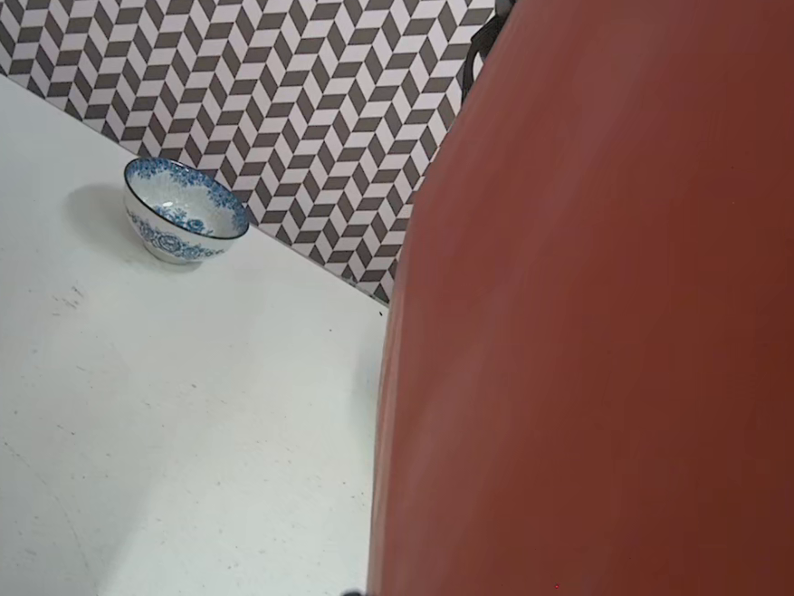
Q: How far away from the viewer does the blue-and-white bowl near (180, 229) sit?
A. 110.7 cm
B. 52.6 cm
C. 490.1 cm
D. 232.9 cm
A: B. 52.6 cm
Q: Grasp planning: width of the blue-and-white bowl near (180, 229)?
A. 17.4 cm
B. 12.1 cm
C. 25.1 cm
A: B. 12.1 cm
